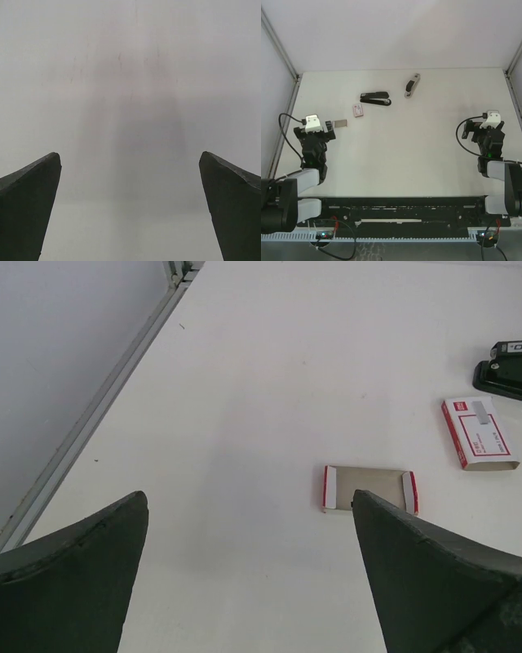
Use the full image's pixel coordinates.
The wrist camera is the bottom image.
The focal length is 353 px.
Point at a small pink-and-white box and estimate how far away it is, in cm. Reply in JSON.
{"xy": [480, 433], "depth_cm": 28.3}
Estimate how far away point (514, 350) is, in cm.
29.8
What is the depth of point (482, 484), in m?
0.27
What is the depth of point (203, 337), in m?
0.40
